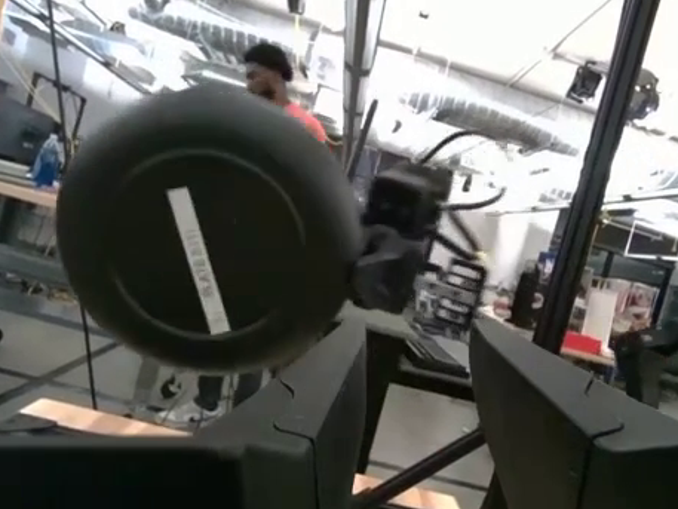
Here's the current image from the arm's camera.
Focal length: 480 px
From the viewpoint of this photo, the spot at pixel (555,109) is 170.5 in away.
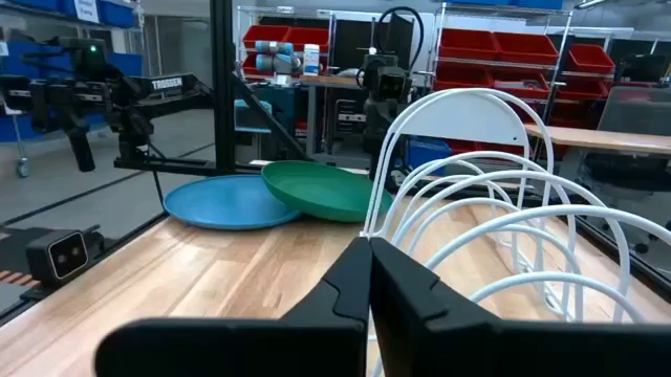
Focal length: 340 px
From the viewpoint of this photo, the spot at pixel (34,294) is 14.2 in away.
